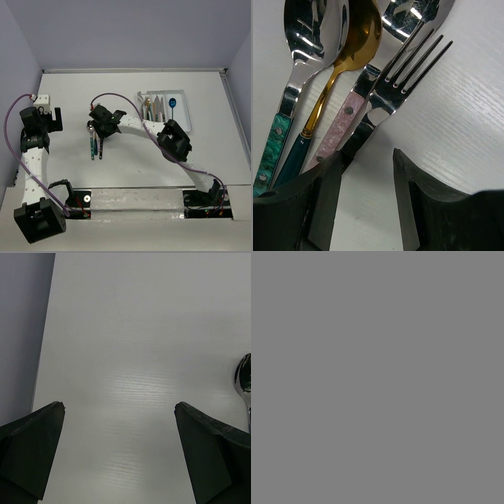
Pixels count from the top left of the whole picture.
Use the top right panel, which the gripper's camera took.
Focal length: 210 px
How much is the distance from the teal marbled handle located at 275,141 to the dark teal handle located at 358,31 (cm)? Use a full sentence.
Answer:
The actual distance between the teal marbled handle located at 275,141 and the dark teal handle located at 358,31 is close to 10.1 centimetres.
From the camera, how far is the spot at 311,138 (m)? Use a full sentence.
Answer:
Measured from the camera, the spot at 311,138 is 0.158 metres away.
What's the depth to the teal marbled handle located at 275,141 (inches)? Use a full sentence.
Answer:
The teal marbled handle located at 275,141 is at a depth of 6.1 inches.
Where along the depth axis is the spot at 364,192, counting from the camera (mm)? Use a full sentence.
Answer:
The spot at 364,192 lies at roughly 170 millimetres from the camera.
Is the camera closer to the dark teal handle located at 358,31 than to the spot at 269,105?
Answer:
Yes
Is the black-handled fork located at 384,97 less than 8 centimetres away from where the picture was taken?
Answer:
No
